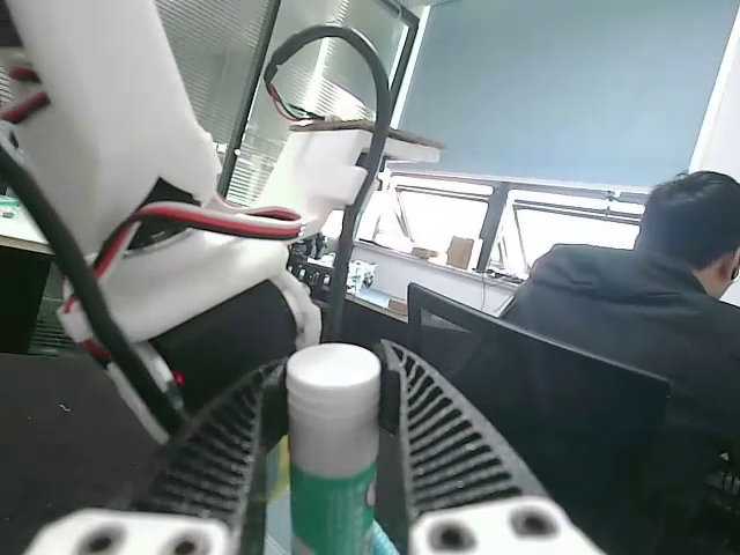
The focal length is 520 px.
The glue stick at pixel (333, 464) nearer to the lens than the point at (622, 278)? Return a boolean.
True
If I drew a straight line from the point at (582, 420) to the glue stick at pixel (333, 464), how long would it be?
646 mm
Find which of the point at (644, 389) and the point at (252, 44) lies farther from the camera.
The point at (252, 44)
